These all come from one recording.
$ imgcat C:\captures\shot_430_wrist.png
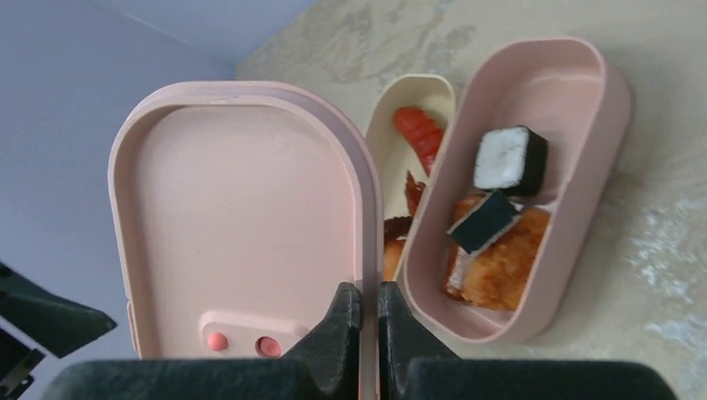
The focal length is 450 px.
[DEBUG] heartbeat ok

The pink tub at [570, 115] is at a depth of 286 millimeters.
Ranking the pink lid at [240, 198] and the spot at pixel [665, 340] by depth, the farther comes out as the spot at pixel [665, 340].
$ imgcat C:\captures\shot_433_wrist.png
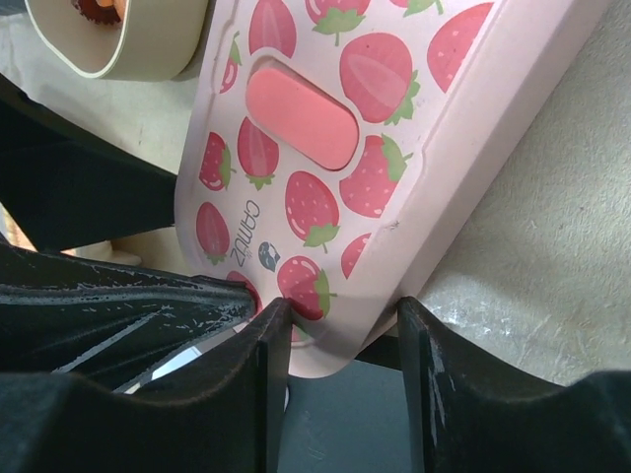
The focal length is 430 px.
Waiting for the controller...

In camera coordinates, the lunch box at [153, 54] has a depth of 206 millimeters.
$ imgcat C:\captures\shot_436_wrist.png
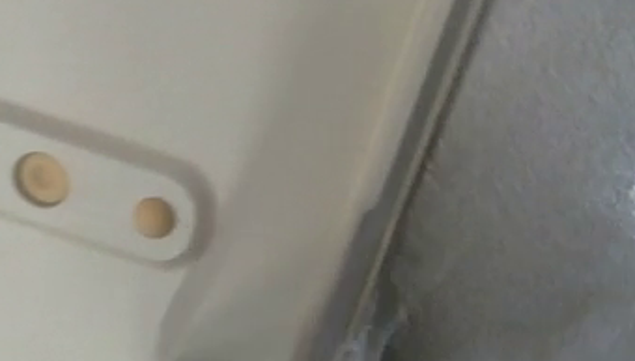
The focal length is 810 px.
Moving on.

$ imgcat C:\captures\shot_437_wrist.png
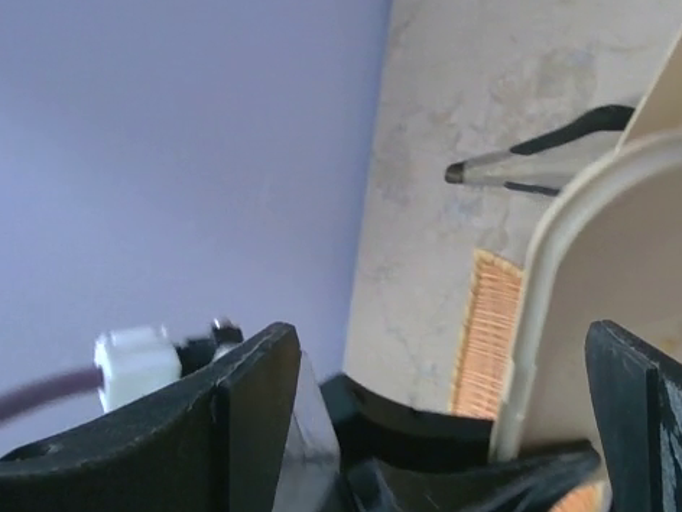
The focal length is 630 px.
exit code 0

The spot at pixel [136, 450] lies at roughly 80 millimeters from the camera.
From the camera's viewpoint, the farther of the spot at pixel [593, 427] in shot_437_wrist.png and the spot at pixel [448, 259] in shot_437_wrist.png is the spot at pixel [448, 259] in shot_437_wrist.png.
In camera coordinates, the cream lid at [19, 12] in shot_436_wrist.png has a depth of 137 millimeters.
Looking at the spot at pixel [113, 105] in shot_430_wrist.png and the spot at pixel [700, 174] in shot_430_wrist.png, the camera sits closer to the spot at pixel [700, 174] in shot_430_wrist.png.
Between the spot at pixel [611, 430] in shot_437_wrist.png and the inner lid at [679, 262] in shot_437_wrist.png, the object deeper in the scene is the inner lid at [679, 262] in shot_437_wrist.png.
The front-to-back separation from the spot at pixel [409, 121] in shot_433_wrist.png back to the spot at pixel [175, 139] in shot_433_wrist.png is 149 millimeters.
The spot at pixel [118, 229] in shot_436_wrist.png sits 145 millimeters from the camera.
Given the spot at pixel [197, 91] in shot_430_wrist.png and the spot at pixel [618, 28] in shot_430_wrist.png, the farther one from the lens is the spot at pixel [618, 28] in shot_430_wrist.png.
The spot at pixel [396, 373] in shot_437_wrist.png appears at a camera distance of 663 millimeters.
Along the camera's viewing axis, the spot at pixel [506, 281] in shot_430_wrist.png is 260 millimeters out.
